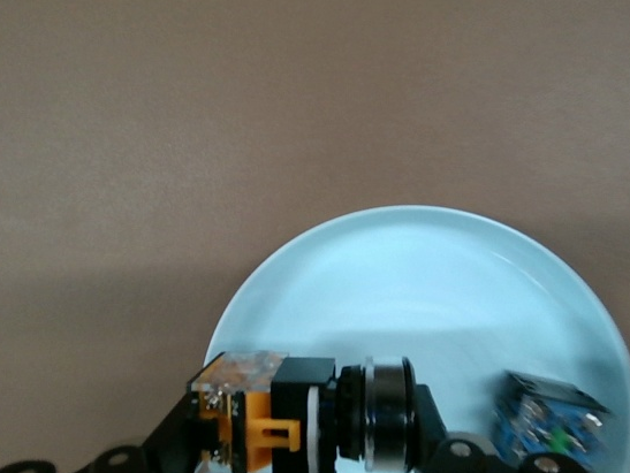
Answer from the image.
**Find the plate and give the pixel.**
column 426, row 288

**I want to know how far the spot at pixel column 469, row 180 is from the camera.**
0.197 meters

